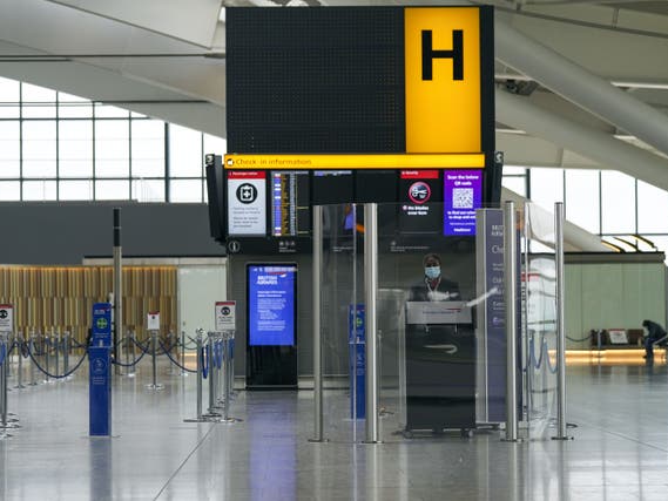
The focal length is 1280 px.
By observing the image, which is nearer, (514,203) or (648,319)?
(514,203)

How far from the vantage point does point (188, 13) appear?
29183 millimetres

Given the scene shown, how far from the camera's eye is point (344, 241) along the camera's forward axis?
12.6 metres

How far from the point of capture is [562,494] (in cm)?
878

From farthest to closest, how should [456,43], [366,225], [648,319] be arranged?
[648,319], [456,43], [366,225]

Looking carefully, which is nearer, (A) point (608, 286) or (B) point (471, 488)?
(B) point (471, 488)

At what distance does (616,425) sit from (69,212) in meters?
29.7

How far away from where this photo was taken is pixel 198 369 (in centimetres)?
1586

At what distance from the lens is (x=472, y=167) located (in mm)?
19696

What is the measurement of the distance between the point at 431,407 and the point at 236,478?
3.25 m

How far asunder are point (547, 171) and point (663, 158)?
15.5 metres

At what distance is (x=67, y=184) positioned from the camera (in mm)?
47438

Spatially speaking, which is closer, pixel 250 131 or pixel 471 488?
pixel 471 488

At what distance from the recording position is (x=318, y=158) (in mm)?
19954

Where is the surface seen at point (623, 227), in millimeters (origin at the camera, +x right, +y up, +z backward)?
(11505, 932, -50651)

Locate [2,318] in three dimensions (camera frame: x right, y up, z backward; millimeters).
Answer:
(-4051, -833, -15646)

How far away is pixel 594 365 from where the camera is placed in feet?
96.0

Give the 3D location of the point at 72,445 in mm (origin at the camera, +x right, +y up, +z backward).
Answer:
(-2537, -1889, -12391)

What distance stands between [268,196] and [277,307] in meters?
1.95

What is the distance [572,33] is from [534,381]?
18.3m

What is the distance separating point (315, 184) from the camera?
1994cm

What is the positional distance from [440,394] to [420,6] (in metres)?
9.66

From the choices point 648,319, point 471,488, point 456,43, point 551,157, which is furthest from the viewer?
point 551,157
